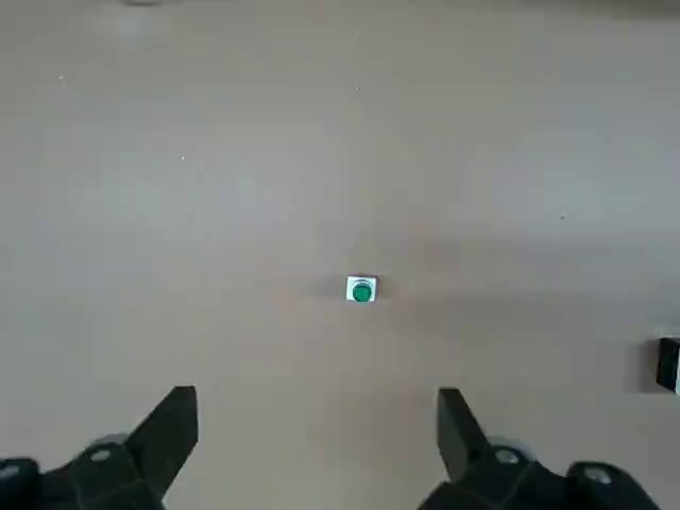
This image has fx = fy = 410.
<question>what depth is the green switch at (361, 291) at</question>
<answer>Around 51 centimetres.</answer>
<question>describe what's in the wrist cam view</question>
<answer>A small white square piece with a round green top sits on a plain greyish-beige surface, with two black gripper fingers at the bottom and part of a dark object at the right edge.</answer>
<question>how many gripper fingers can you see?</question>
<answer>two</answer>
<question>What's the as-the-crow-flies distance from the surface at (302, 39) to the surface at (234, 397)?</question>
<answer>51 centimetres or so.</answer>
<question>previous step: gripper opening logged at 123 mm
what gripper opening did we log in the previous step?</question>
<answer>123 mm</answer>
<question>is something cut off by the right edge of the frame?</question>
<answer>yes, a dark object</answer>
